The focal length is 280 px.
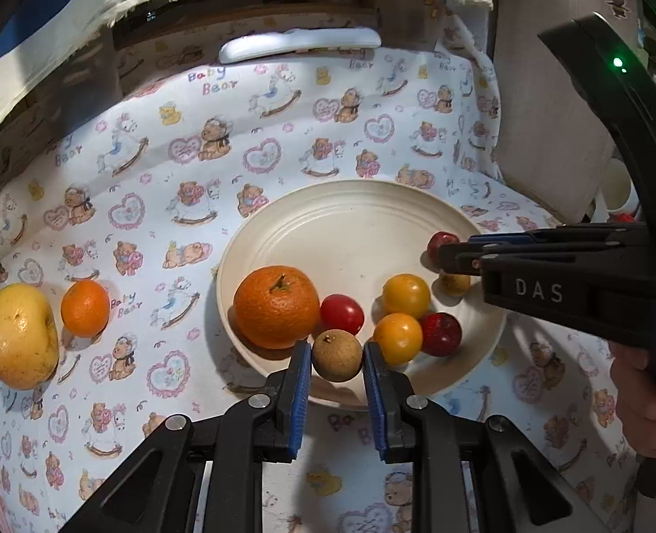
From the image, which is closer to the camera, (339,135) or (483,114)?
(339,135)

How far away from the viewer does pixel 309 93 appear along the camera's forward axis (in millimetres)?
209

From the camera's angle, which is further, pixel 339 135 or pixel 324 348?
pixel 339 135

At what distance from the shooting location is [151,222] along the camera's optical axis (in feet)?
0.68

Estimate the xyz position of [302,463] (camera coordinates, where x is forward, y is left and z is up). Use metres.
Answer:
(0.118, 0.014, -0.103)

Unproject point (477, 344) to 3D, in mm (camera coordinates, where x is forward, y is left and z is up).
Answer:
(141, -88, -45)

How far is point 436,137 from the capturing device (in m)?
0.28

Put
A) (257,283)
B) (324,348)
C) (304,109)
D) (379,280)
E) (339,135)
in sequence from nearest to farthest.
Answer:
(324,348) < (257,283) < (379,280) < (304,109) < (339,135)

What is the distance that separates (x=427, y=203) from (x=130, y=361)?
0.896 ft

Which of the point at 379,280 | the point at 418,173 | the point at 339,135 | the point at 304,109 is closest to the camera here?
the point at 379,280

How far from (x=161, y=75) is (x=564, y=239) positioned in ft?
1.18

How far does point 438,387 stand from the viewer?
0.394ft

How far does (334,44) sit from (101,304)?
0.933ft

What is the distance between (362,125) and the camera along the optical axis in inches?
10.38

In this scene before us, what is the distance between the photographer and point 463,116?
0.983 feet

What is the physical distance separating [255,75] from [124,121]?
0.11 metres

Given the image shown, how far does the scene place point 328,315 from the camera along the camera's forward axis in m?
0.16

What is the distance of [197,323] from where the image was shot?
0.18 meters

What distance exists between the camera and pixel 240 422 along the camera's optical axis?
6.7 centimetres

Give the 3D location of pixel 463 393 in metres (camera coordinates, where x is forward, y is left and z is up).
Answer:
(0.137, -0.080, -0.075)

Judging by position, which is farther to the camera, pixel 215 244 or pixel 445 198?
pixel 445 198

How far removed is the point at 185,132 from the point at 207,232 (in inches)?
3.72

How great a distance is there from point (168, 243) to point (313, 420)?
7.68 inches
